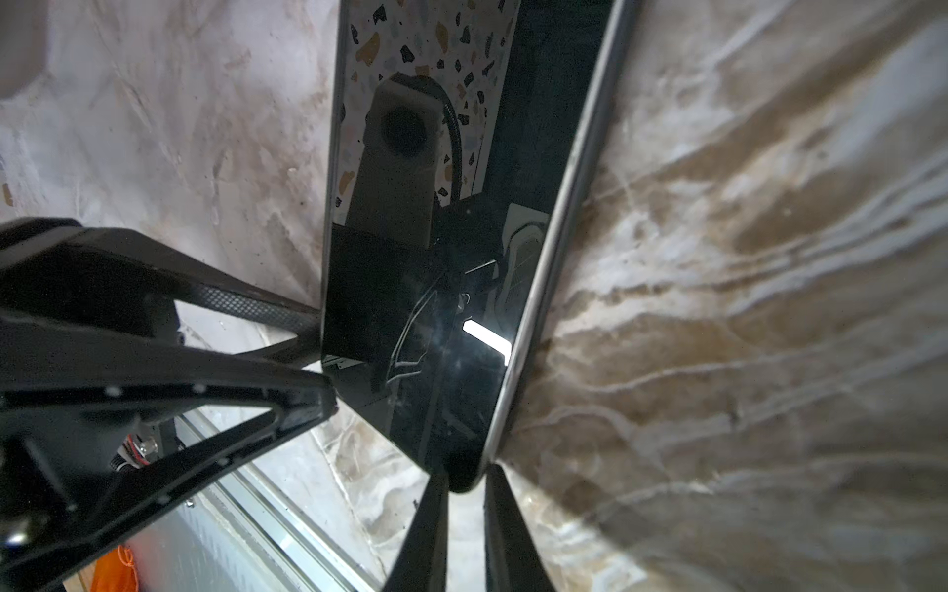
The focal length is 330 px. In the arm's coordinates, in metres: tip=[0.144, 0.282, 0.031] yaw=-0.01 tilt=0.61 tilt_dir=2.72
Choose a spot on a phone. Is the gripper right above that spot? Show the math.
Phone: pixel (455, 319)
Going straight down, the gripper lands at: (478, 466)
Gap right in the picture ≈ -0.006 m
Gap up in the picture ≈ 0.043 m
Picture right, in the arm's axes = (cos(yaw), sin(yaw)) = (cos(-0.01), sin(-0.01)) = (1.000, -0.010)
Picture up, in the arm's axes = (-sin(yaw), cos(yaw)) = (0.010, 1.000)
Move = gap right × picture right + gap up × picture up = -0.006 × (1.000, -0.010) + 0.043 × (0.010, 1.000) = (-0.006, 0.043) m
New position = tip + move = (0.144, 0.282) + (-0.006, 0.043) = (0.138, 0.325) m
Length of the move = √((-0.006)² + 0.043²) = 0.043 m
Lined up (within 0.02 m)? 0.043 ≥ 0.02, so no
